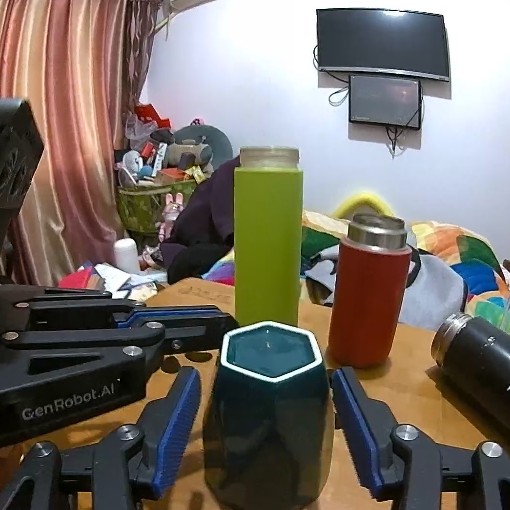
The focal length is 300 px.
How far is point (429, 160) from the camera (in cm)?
136.0
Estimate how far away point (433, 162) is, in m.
1.356
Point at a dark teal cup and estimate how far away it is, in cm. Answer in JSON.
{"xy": [269, 415], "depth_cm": 11.0}
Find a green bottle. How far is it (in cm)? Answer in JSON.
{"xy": [269, 179], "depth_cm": 23.2}
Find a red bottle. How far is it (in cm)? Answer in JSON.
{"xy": [374, 255], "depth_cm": 21.3}
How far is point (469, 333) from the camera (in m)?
0.202
